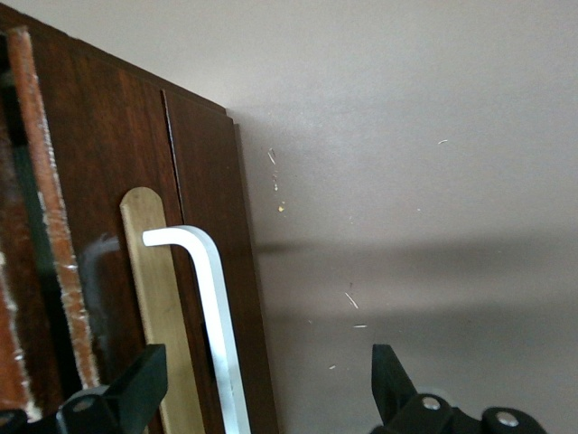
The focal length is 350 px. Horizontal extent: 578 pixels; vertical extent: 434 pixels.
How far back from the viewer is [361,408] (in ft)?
1.022

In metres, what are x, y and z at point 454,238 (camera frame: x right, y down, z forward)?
(0.128, 0.014, 0.275)

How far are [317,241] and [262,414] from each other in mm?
150

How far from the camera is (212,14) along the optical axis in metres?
0.296

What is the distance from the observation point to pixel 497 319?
0.903 feet

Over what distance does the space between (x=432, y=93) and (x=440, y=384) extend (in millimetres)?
237

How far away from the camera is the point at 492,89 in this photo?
25.5cm

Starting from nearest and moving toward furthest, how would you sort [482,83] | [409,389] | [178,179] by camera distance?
[409,389] → [178,179] → [482,83]

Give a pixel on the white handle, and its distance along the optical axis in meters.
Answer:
(213, 316), 0.161 meters

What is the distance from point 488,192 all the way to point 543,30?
4.57 inches

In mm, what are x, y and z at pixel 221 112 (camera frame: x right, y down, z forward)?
(-59, -91, 294)

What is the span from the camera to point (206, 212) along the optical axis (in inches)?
9.04

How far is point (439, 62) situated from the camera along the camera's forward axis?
0.261 metres

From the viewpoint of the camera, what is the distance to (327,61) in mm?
279

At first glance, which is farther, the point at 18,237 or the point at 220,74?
the point at 220,74

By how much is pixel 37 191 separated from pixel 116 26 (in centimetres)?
26.2

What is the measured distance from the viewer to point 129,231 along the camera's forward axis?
155 millimetres

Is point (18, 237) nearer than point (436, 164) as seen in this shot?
Yes
